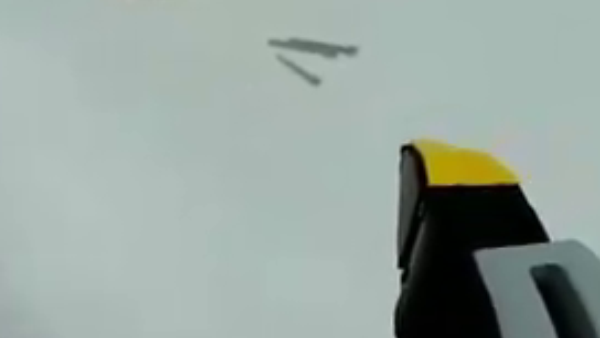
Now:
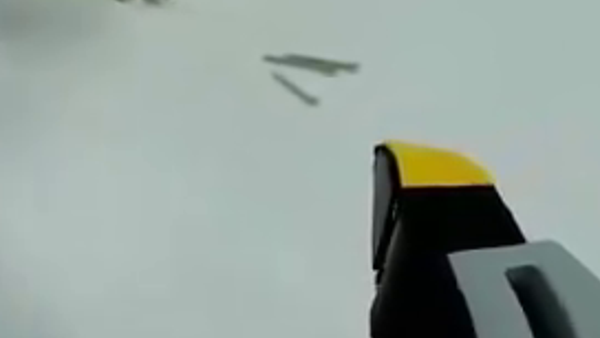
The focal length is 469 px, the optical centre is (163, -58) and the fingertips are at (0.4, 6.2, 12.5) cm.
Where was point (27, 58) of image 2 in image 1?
[37, 46]
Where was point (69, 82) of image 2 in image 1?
[80, 68]
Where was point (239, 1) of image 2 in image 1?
out of view
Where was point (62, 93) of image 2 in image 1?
[74, 78]
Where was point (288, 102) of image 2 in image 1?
[293, 85]
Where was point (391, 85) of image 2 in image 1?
[390, 70]
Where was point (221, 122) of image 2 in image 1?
[230, 103]
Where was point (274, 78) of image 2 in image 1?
[279, 61]
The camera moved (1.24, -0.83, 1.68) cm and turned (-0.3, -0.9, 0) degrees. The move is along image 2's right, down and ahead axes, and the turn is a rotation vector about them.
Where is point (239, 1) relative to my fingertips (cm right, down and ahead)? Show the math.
Same point in image 1: out of view, so can't triangulate
Estimated depth ~ 38.7 cm
Right of the camera = (x - centre x) * depth / focal length = (239 - 163) * 38.7 / 469 = 6.3 cm
Down from the camera = (y - centre y) * depth / focal length = (1 - (-58)) * 38.7 / 469 = 4.9 cm
Offset = (right, down, depth) - fingertips = (6.3, 4.9, 38.7) - (0.4, 6.2, 12.5) = (5.9, -1.3, 26.2) cm
Between the fingers? no
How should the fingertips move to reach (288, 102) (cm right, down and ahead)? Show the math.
Same point in image 1: (293, 85)
Lens distortion: too large to triangulate
Estimated depth ~ 28.1 cm
Right of the camera ~ 8.1 cm
Down from the camera ~ 10.3 cm
Offset = (right, down, depth) - fingertips = (8.1, 10.3, 28.1) - (0.4, 6.2, 12.5) = (7.7, 4.1, 15.6) cm
Between the fingers? no
